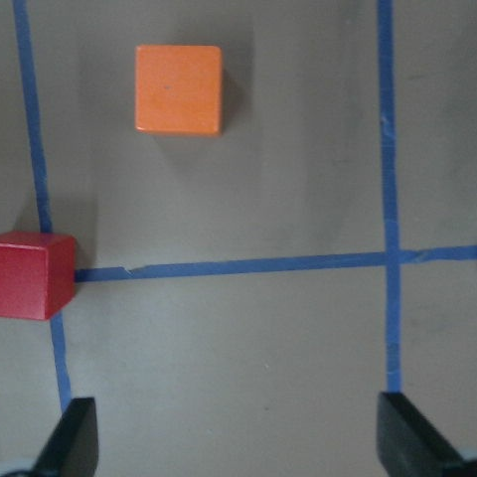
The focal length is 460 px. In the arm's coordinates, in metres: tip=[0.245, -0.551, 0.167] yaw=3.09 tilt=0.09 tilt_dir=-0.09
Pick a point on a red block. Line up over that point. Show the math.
Red block: pixel (24, 268)
Spot straight below the gripper: (238, 296)
Error right in the picture: about -0.134 m
Error up in the picture: about 0.030 m
Picture right, in the arm's axes = (cos(yaw), sin(yaw)) = (cos(3.09), sin(3.09)) = (-0.999, 0.052)
Picture up, in the arm's axes = (-sin(yaw), cos(yaw)) = (-0.052, -0.999)
Move = error right * picture right + error up * picture up = -0.134 * (-0.999, 0.052) + 0.030 * (-0.052, -0.999) = (0.132, -0.037) m
New position = tip + move = (0.245, -0.551) + (0.132, -0.037) = (0.377, -0.588) m
Length of the move = sqrt(0.132^2 + (-0.037)^2) = 0.137 m
Already lined up (within 0.02 m)? 0.137 >= 0.02, so no
